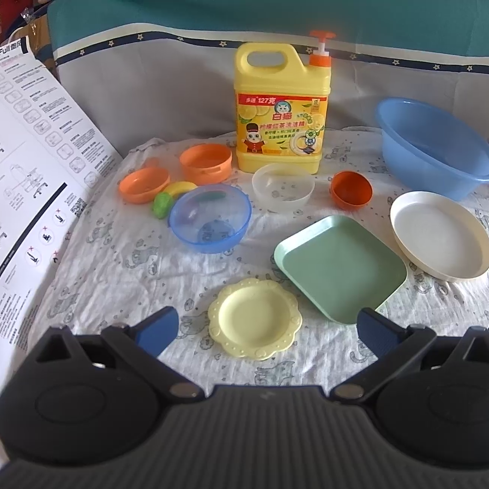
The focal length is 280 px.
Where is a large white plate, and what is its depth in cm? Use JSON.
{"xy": [442, 238], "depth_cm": 38.0}
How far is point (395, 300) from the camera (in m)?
0.309
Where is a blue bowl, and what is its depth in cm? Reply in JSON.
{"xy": [454, 160], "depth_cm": 50.9}
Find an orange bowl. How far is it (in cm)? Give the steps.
Location: (350, 189)
Endpoints: (330, 187), (372, 195)
Span in the image = √((372 - 330)² + (195 - 187)²) = 43 px
Actual span ≈ 6.6 cm
Depth = focal length × actual span / span in the image = 280 × 6.6 / 43 = 43.0 cm
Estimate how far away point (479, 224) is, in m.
0.378
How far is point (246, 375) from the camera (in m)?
0.250
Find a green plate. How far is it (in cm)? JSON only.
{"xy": [346, 270], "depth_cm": 34.1}
